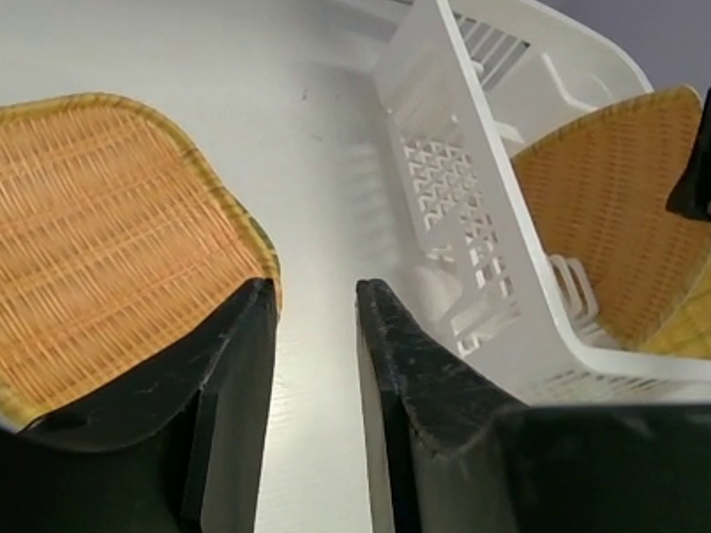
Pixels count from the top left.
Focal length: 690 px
Does the stacked plates located at column 64, row 221 appear deeper in the image than the rack located at column 477, row 135?
A: No B: Yes
A: No
What distance separates the spot at column 528, row 300 from the camera?
A: 30 in B: 19 in
B: 19 in
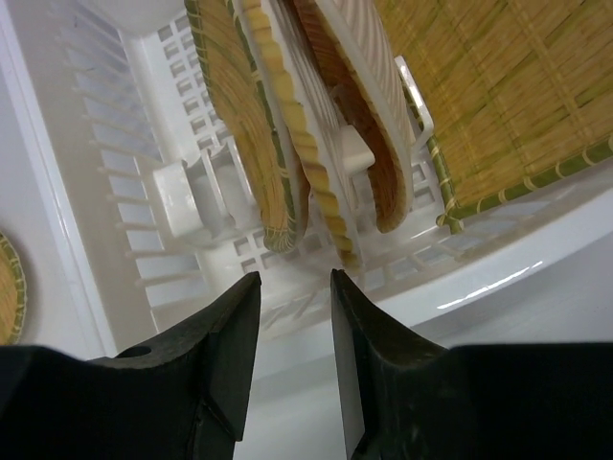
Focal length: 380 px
Does the rack located at column 105, row 201 appear deeper in the image than the round plates located at column 251, row 134?
A: No B: Yes
A: No
What distance separates the spot at column 115, row 18 from the camera?
A: 104 in B: 13 in C: 52 in D: 26 in
B: 13 in
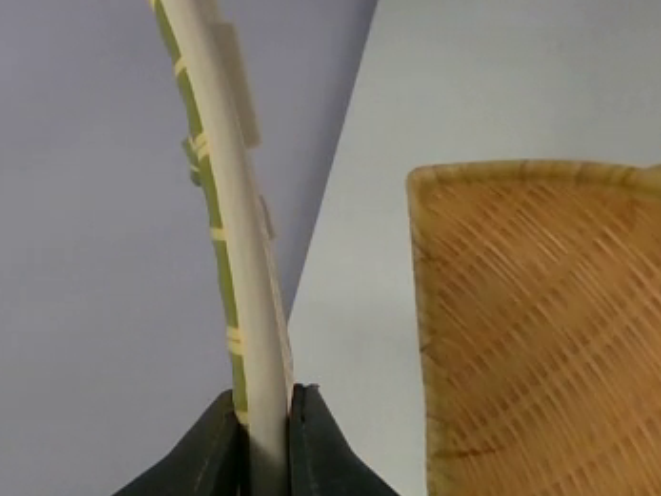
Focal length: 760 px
Does the round plates located at column 627, row 350 appear deeper in the image than the spot at column 141, row 334?
A: Yes B: No
B: No
What distance separates the spot at column 221, row 407 from the camera?
A: 5 in B: 10 in
A: 5 in
